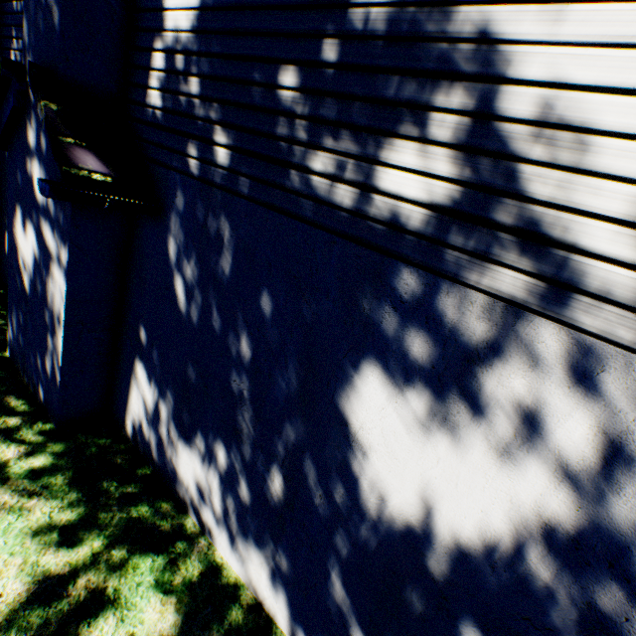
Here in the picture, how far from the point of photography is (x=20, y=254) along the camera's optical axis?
13.9ft

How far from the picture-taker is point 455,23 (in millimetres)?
1707

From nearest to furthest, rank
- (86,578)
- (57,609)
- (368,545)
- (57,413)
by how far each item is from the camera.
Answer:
(368,545) < (57,609) < (86,578) < (57,413)

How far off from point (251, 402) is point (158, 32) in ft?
12.1

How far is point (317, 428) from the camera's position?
2.50 metres

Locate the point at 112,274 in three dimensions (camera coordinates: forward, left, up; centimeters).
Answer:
(380, 246, 52)

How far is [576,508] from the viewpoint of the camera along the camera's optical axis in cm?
162

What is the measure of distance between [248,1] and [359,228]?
2038 mm

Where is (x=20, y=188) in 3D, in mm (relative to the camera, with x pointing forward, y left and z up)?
(3969, 3715, 1619)

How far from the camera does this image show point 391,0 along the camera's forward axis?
1.88 m

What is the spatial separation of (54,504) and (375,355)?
376 centimetres

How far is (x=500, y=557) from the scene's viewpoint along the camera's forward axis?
1.85 metres

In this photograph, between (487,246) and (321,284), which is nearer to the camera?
(487,246)

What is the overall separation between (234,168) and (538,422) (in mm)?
2827

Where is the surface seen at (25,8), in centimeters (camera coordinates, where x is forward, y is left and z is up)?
(334, 307, 325)

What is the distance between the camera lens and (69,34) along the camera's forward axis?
9.87ft

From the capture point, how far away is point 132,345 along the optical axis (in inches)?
158

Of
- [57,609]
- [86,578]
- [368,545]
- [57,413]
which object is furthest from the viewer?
[57,413]

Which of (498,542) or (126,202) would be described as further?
(126,202)

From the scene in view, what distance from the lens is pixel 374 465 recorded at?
2.26m

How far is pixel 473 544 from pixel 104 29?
5404mm

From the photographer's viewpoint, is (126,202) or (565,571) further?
(126,202)

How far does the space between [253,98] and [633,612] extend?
390 cm
